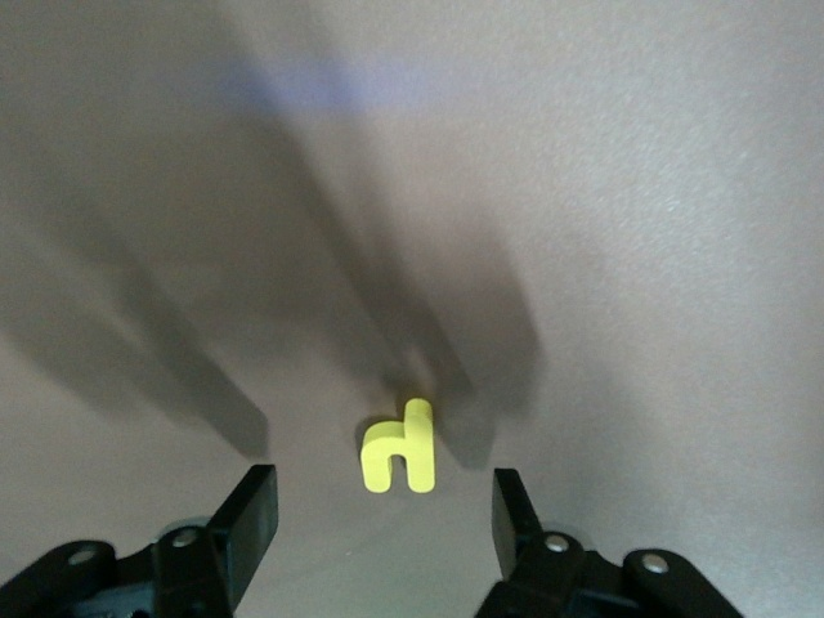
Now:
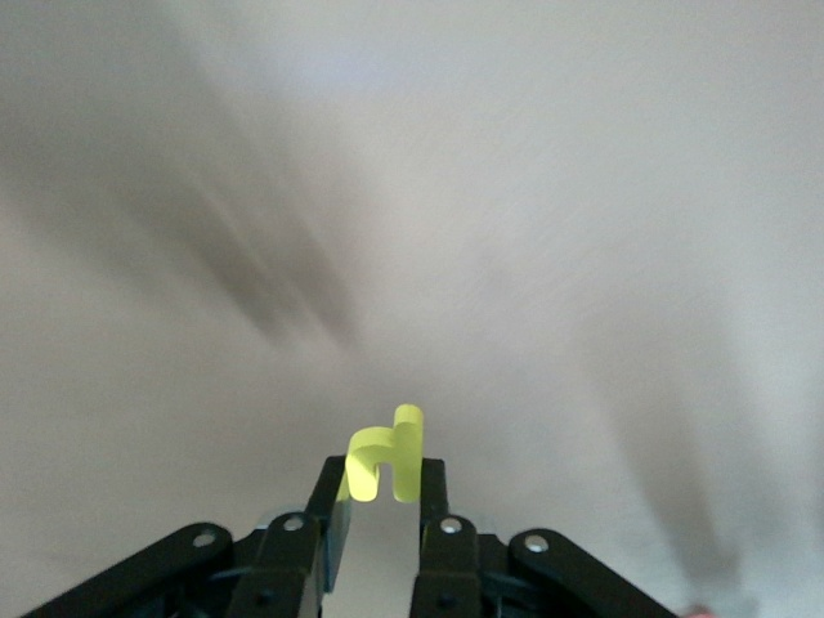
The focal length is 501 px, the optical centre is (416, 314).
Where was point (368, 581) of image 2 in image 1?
[725, 510]
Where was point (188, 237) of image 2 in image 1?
out of view
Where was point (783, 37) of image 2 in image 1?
out of view
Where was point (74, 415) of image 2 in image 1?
[335, 57]
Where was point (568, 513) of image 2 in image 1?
out of view
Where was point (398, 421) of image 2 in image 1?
moved
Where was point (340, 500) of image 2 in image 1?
on the gripper
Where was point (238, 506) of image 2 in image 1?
[575, 330]
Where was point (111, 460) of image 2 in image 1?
[376, 187]
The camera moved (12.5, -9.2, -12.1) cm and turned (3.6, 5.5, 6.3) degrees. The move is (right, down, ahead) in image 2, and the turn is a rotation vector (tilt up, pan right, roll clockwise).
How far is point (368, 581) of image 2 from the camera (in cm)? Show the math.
In image 1: (725, 510)
Lens distortion: small
With the camera's turn undone = (725, 510) rotated by (-3.6, -5.5, -6.3) degrees = (689, 503)
Shift in x = 689 - 368 = 321 px
Pixels from centre = 689 - 416 = 273 px
Depth = (focal length * move right - pixels from centre * move ahead) / shift = (501 * 12.5 - 273 * (-12.1)) / 321 = (6262.5 - (-3303.3)) / 321 = 9565.8 / 321 = 29.8 cm
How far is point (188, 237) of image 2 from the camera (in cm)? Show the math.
In image 1: out of view, so can't triangulate
Depth by eye ~ 19.7 cm
